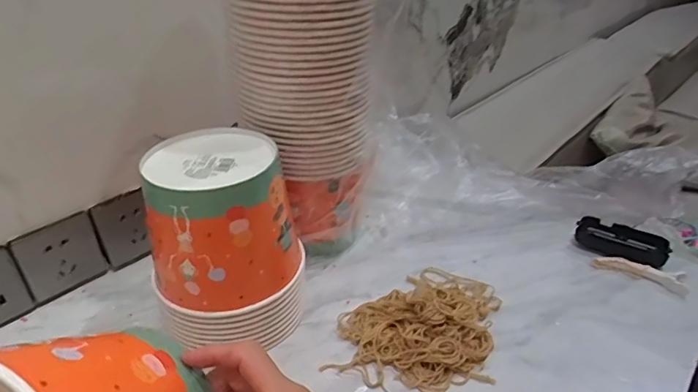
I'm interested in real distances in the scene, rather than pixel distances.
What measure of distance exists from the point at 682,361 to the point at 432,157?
425 mm

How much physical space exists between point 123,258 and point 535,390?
505 millimetres

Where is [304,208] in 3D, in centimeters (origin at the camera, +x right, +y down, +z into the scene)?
(-5.5, 1.6, 59.6)

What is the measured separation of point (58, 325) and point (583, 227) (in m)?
0.667

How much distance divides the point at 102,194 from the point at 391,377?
40.4cm

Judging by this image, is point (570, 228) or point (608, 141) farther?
point (608, 141)

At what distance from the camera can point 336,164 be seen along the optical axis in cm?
56.5

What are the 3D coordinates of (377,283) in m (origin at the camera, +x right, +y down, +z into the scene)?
(0.036, 0.110, 0.611)

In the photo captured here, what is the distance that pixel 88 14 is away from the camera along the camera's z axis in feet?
1.672

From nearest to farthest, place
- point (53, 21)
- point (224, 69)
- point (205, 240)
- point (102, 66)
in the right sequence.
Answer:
point (205, 240)
point (53, 21)
point (102, 66)
point (224, 69)

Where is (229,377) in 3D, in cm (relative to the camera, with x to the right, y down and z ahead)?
(-8.4, 12.7, 34.0)

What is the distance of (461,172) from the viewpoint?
0.693 meters

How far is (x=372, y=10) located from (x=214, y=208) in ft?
0.908

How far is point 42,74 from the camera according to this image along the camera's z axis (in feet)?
1.658

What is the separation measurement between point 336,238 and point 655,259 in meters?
0.399

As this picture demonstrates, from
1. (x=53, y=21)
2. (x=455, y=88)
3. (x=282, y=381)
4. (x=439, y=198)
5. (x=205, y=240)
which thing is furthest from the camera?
(x=455, y=88)

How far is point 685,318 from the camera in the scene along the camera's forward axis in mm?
547

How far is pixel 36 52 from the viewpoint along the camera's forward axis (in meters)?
0.492

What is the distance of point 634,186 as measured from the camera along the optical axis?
2.590ft

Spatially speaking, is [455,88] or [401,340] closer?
[401,340]

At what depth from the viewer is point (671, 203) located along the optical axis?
0.851 meters

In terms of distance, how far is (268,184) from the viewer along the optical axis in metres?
0.456

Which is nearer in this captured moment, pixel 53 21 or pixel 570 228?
pixel 53 21
